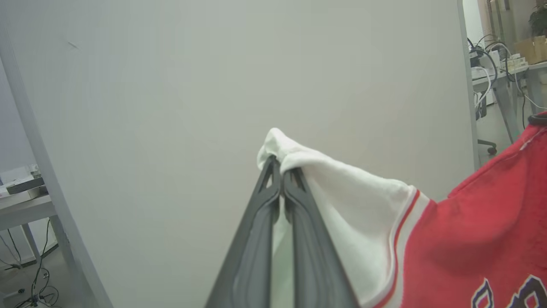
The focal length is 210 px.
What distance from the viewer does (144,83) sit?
0.384 m

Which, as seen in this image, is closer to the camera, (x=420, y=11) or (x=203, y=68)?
(x=203, y=68)

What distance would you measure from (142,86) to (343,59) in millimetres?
429

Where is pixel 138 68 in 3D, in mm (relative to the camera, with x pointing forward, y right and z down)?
(379, -250, -146)

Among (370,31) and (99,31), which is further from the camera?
(370,31)

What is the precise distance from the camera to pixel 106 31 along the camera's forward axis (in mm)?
357

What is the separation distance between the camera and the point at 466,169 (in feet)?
2.240

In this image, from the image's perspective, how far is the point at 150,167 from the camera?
410 mm

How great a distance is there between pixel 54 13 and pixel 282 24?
0.409 m

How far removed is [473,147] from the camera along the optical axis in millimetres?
674

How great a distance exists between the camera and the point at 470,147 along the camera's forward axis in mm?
673

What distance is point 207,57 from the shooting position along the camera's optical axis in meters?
0.405

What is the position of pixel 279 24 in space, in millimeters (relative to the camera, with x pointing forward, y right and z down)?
(429, 12, -255)

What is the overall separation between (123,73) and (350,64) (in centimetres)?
47.3

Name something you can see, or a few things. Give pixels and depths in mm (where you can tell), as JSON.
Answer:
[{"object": "white sleeve", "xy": [341, 188]}, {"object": "plain pale wall", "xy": [213, 85], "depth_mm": 416}, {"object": "garment", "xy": [470, 239]}]

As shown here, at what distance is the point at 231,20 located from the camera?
40.4 centimetres

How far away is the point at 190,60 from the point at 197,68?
0.76 inches
